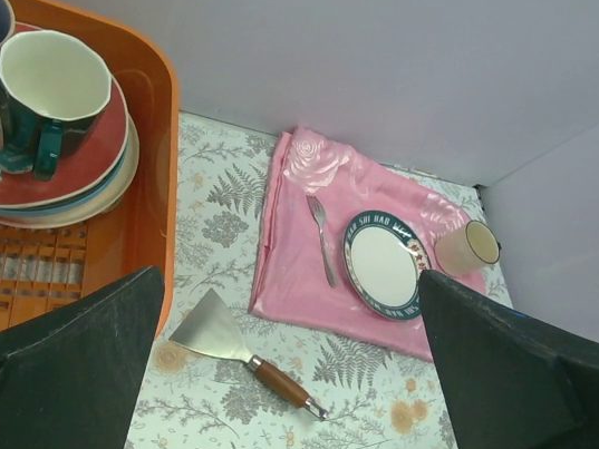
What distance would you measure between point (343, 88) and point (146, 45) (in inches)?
12.93

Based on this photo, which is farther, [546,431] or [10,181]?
[10,181]

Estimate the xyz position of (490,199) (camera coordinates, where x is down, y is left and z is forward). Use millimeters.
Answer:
(-60, -462, 1063)

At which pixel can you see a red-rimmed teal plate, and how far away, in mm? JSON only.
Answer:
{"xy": [102, 143], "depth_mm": 453}

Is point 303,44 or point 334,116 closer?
point 303,44

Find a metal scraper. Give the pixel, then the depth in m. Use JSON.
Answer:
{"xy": [241, 357], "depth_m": 0.568}

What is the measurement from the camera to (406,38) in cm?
63.5

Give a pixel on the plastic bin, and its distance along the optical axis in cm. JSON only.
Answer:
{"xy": [157, 120], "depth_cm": 50.7}

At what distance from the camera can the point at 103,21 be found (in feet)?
1.550

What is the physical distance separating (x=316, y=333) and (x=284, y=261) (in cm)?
11.6

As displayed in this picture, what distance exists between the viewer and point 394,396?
2.205 feet

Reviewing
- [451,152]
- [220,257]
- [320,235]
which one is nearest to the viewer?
[220,257]

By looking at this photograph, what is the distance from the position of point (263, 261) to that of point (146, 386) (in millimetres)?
230

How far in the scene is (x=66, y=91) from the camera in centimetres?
36.5

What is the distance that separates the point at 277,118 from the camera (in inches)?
29.82

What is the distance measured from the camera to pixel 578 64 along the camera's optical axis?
0.721 metres

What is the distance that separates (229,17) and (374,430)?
1.990 ft

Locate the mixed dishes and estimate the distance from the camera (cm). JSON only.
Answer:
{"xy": [79, 165], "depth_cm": 43.6}

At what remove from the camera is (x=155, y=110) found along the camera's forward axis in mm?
517

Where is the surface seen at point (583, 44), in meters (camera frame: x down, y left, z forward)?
(-0.283, -0.446, 0.683)

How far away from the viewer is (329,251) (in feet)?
2.359
